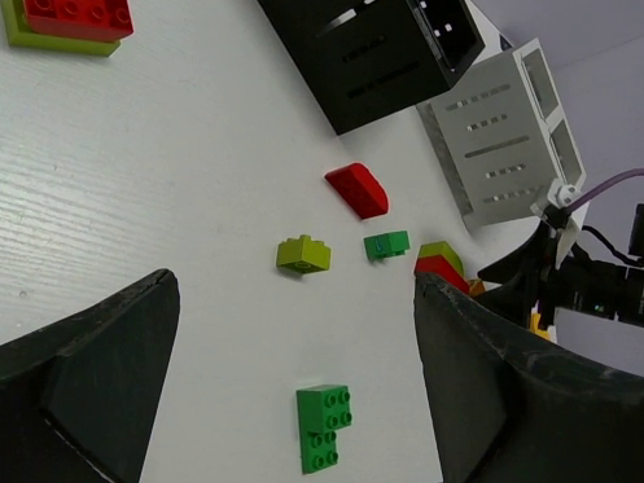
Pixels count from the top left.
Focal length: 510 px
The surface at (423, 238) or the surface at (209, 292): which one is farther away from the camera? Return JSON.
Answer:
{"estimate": "surface at (423, 238)"}
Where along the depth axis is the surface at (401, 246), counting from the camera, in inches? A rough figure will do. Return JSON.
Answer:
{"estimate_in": 20}
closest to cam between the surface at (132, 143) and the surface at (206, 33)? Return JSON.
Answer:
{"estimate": "surface at (132, 143)"}
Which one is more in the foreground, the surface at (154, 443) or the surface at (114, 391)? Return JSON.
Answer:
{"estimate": "surface at (114, 391)"}
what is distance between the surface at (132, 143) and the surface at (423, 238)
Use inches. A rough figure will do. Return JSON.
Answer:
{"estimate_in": 14}
